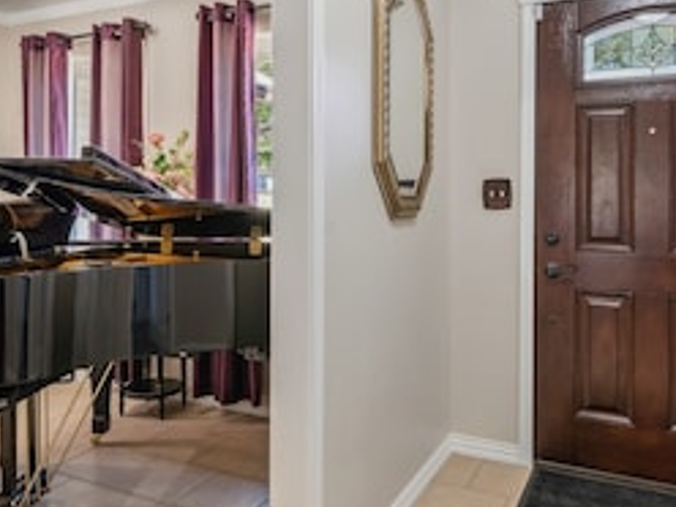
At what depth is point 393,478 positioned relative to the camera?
248cm

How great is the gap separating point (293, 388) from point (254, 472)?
1250 millimetres

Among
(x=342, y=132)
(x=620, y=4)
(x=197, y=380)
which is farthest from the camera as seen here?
(x=197, y=380)

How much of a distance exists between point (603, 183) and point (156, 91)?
277 centimetres

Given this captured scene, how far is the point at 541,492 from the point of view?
275cm

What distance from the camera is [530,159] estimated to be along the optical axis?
2775 millimetres

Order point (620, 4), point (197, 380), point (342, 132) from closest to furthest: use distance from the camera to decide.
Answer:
point (342, 132) → point (620, 4) → point (197, 380)

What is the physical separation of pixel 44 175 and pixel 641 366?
8.26ft

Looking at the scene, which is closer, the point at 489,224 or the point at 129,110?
the point at 489,224

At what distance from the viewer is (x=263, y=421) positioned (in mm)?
3498

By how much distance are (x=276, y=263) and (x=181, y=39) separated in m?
2.57

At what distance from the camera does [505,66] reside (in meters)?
2.77

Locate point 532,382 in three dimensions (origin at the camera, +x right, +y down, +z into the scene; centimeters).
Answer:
(90, 56, 293)

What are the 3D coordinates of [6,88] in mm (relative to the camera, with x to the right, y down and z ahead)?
(-2522, -1297, 4402)

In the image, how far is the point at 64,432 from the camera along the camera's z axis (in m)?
3.30

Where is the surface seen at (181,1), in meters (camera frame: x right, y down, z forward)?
(-1.02, -1.67, 3.68)

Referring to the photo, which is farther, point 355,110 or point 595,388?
point 595,388

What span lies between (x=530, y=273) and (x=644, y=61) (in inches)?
42.1

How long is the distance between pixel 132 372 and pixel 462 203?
221cm

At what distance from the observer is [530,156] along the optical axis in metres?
2.77

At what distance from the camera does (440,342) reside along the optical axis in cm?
294

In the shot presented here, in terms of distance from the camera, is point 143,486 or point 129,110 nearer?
point 143,486

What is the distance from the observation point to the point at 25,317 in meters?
1.74
